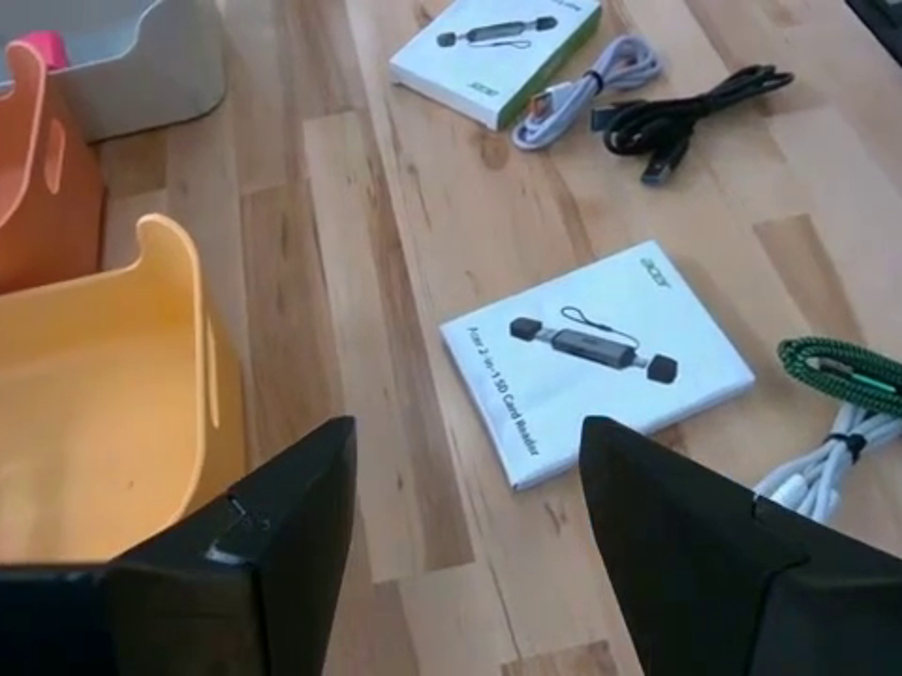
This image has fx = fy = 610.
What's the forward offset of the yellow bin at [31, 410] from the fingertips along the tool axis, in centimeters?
17.6 cm
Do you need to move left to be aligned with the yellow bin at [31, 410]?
yes
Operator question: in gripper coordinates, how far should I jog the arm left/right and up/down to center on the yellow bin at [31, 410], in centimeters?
left 20.8 cm / down 7.9 cm
